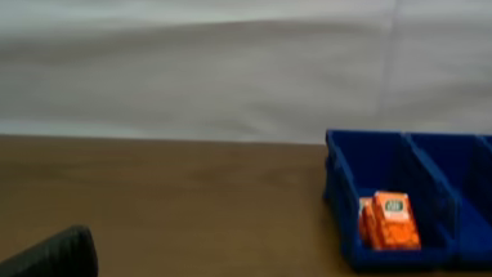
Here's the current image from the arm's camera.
(1) How much length does the small orange plastic candy box at (396, 228) have, in cm?
Solution: 5.6
(2) Width of the small orange plastic candy box at (396, 228) greater than 6 centimeters? Answer yes or no.
Solution: no
(3) Which is nearer to the camera, would you say: the small orange plastic candy box at (396, 228) or the blue tray at (491, 184)?
Solution: small orange plastic candy box
